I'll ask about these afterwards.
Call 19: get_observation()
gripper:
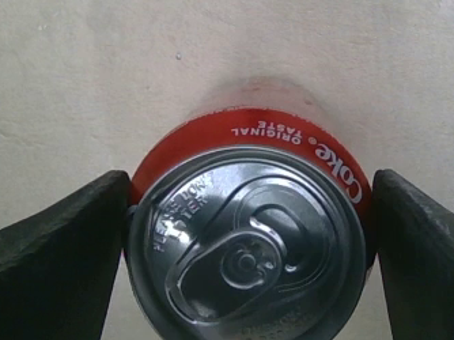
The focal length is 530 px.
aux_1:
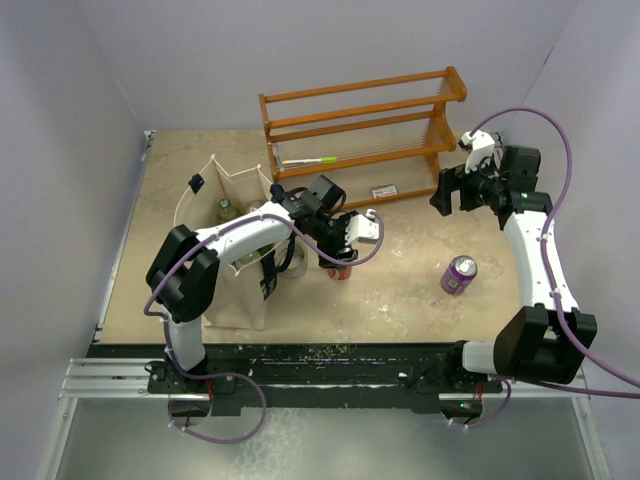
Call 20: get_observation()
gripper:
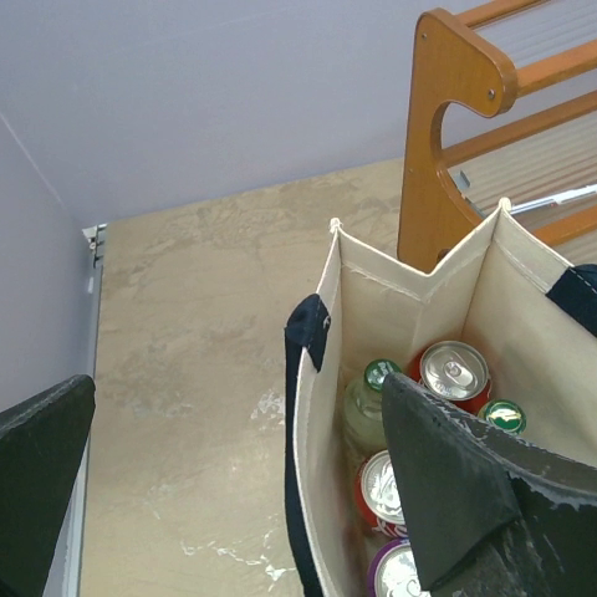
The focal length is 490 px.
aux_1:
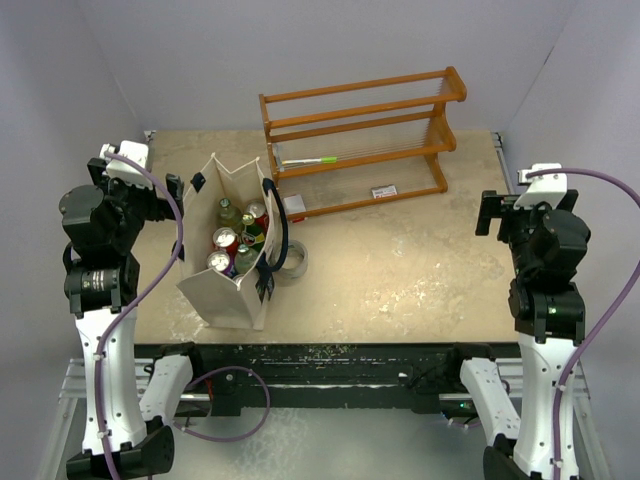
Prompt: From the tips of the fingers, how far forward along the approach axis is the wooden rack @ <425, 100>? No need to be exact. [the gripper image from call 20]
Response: Along where the gripper points, the separation between its tips and the wooden rack @ <425, 100> is 31 cm.

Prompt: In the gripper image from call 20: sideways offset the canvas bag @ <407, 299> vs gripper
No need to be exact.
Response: Centering the tool tip on the canvas bag @ <407, 299> calls for a sideways translation of 10 cm right.

